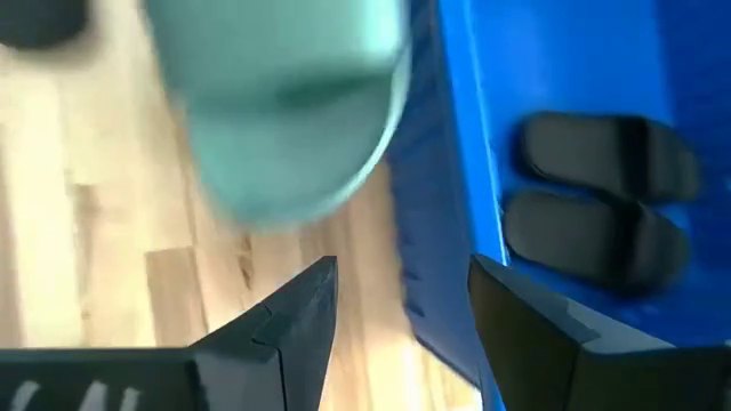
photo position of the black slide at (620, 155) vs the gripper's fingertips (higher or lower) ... higher
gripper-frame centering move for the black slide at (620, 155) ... right by 284 mm and down by 39 mm
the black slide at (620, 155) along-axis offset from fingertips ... 327 mm
